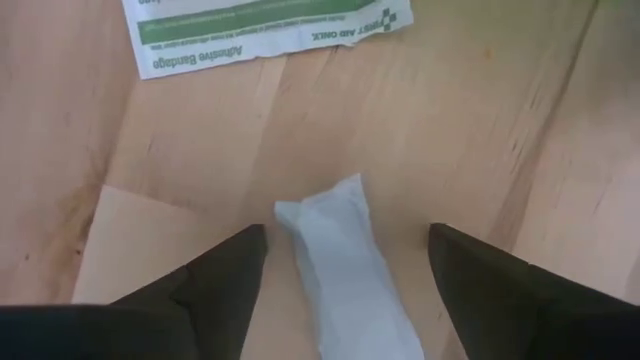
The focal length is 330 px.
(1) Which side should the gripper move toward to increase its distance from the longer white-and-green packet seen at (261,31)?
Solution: right
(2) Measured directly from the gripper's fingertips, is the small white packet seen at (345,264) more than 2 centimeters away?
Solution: nope
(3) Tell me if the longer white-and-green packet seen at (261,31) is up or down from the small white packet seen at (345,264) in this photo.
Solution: up
